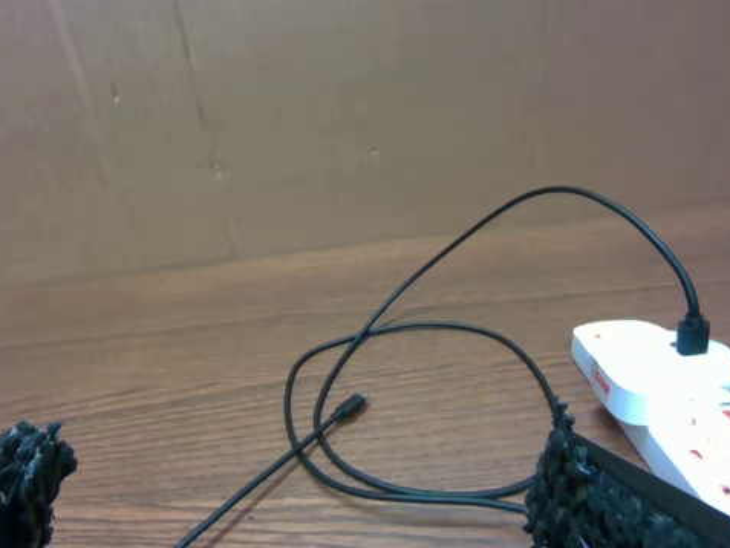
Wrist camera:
Is the white power strip beyond where the jaws end up after a 0.26 m advance along their pointing direction? (yes/no)
No
You're trying to reach the white power strip. Move left or right?
Right
